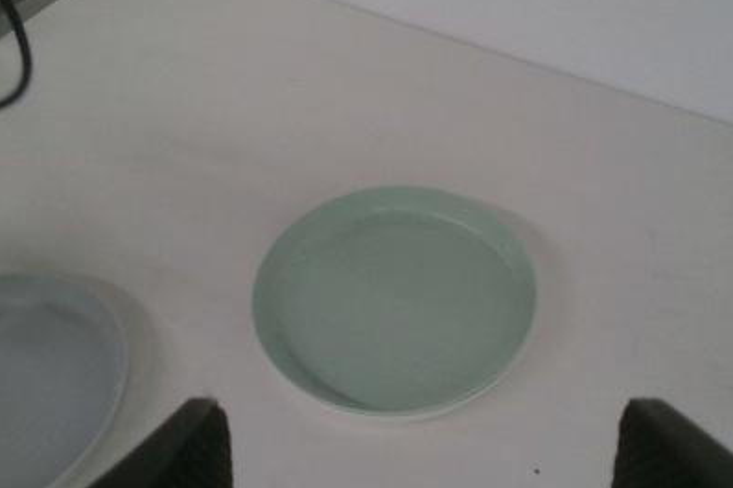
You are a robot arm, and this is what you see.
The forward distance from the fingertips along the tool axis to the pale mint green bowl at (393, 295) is 0.406 meters.
